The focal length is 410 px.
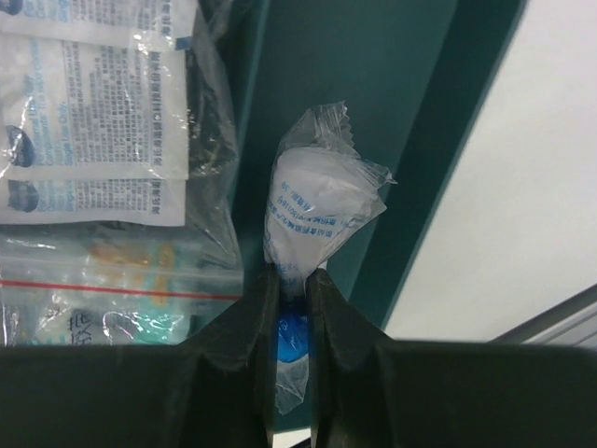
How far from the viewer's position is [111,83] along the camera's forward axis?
0.105 meters

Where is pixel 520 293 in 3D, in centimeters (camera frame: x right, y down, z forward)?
(14.0, 4.4, 25.2)

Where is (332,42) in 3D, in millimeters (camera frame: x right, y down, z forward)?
(11, -61, 134)

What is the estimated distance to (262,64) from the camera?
131 millimetres

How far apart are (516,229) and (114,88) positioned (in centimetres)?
20.5

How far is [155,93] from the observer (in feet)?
0.360

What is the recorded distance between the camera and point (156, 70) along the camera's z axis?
0.107m

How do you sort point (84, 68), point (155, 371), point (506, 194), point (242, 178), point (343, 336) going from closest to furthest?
point (155, 371) → point (343, 336) → point (84, 68) → point (242, 178) → point (506, 194)

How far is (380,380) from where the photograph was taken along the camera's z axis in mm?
35

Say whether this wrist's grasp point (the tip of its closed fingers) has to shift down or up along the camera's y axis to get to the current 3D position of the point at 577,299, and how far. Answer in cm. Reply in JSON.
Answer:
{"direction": "down", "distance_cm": 3.6}

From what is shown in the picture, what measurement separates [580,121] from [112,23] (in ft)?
0.672

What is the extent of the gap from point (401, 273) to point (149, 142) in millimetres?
109

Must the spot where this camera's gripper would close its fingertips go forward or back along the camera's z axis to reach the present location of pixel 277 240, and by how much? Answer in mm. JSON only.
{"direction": "back", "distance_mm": 23}

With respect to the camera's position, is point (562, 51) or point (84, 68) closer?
point (84, 68)

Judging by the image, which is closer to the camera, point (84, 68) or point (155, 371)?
point (155, 371)

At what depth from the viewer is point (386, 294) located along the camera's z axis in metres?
0.176

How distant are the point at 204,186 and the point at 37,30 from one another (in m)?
0.056

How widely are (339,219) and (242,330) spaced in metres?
0.049

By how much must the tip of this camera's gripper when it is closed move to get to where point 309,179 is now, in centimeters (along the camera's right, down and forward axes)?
(0.5, -3.1, -3.3)

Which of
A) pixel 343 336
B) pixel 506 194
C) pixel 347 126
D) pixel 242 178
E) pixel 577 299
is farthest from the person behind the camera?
pixel 577 299

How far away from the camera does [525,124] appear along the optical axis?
0.182m

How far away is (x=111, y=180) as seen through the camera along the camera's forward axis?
0.376 feet

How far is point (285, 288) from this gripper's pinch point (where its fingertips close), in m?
0.017

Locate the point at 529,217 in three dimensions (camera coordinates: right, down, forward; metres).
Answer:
(0.125, -0.004, 0.217)

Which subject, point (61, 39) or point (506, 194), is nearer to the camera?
point (61, 39)

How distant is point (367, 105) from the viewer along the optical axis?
0.493 feet
